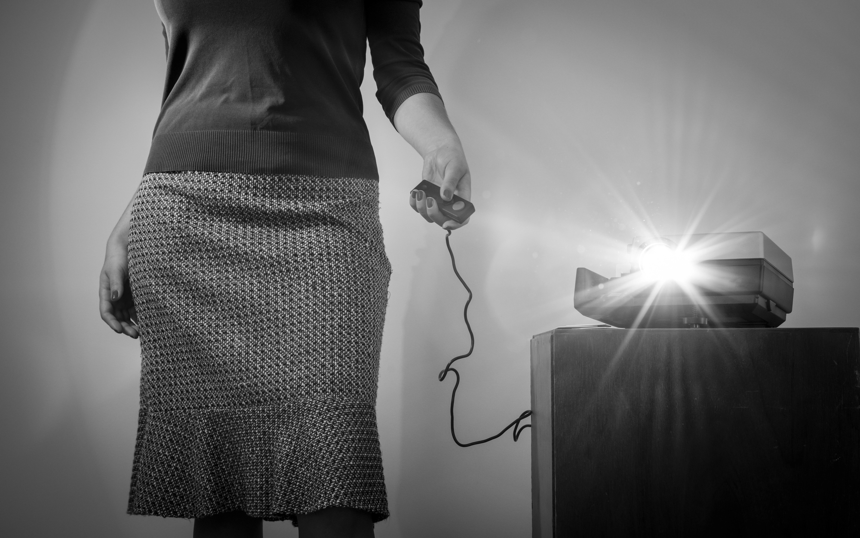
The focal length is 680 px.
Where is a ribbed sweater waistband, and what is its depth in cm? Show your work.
Pixel: (262, 153)
Edge pixels: (150, 149), (374, 156)
Size in pixels = sqrt((374 - 150)^2 + (156 - 149)^2) = 224 px
True size ≈ 33.0 cm
Distance from the camera = focal length * true size / size in pixels = 680 * 33.0 / 224 = 100.2 cm
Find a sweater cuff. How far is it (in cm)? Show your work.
Pixel: (409, 94)
Edge pixels: (386, 114), (434, 84)
Size in pixels = sqrt((434 - 386)^2 + (114 - 84)^2) = 57 px
True size ≈ 9.3 cm
Distance from the camera = focal length * true size / size in pixels = 680 * 9.3 / 57 = 110.9 cm
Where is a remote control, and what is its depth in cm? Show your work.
Pixel: (449, 206)
Edge pixels: (418, 183), (468, 216)
Size in pixels = sqrt((468 - 418)^2 + (216 - 183)^2) = 60 px
True size ≈ 8.5 cm
Distance from the camera = focal length * true size / size in pixels = 680 * 8.5 / 60 = 96.3 cm
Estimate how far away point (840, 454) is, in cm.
105.9
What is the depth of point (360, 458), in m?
0.92
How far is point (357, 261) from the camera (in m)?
1.00
